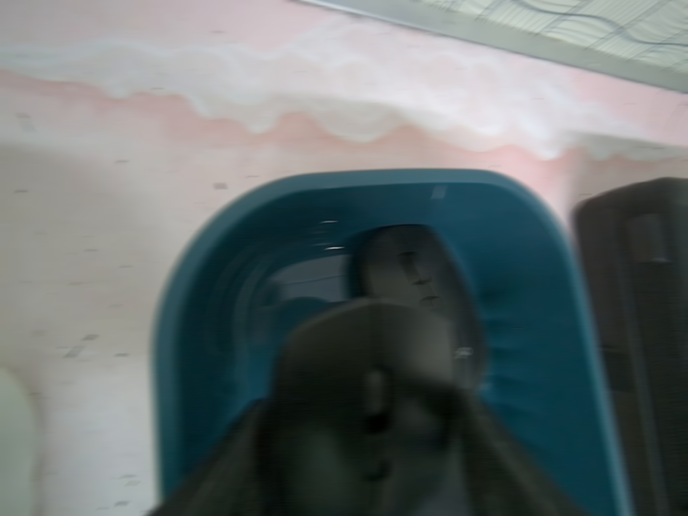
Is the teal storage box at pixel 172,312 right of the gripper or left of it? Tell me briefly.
Pretty sure it's left.

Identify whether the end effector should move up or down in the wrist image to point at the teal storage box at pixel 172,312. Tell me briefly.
Up, in the camera frame.

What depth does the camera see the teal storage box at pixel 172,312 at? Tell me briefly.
Somewhere near 0.078 m.

